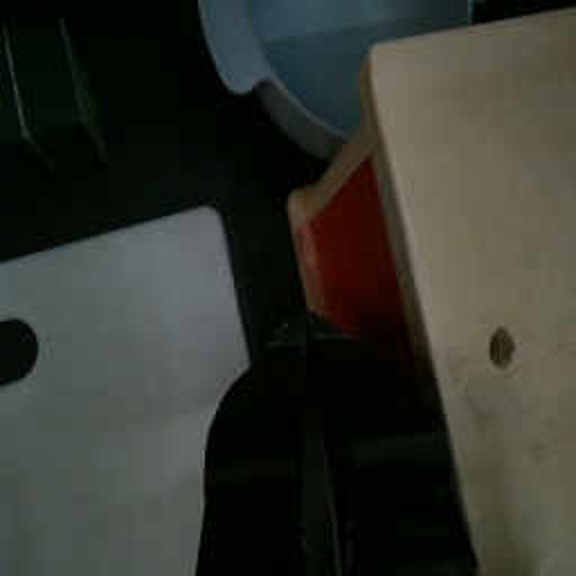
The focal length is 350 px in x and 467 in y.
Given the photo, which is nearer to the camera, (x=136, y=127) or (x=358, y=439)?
(x=358, y=439)

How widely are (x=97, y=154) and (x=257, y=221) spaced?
8.6cm

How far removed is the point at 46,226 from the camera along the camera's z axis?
0.589 ft

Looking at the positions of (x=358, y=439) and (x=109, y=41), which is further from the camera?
(x=109, y=41)

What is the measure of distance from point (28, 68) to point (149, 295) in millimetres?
91

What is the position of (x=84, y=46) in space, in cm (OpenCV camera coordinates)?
(-11.1, -10.1, 19.3)

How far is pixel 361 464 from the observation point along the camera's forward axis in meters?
0.072

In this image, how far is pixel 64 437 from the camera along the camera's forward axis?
172 mm

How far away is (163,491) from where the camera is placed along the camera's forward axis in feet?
0.585

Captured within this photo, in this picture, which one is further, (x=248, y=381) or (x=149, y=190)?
(x=149, y=190)

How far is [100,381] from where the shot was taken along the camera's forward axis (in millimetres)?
178

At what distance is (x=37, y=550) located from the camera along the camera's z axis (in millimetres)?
164

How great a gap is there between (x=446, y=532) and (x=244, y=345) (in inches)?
5.54

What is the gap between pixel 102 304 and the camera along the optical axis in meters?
0.182

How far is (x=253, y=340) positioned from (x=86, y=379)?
0.281 ft

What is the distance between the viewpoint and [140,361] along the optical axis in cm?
18.3

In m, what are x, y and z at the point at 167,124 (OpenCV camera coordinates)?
(-0.067, -0.070, 0.200)

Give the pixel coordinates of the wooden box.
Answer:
(484, 226)
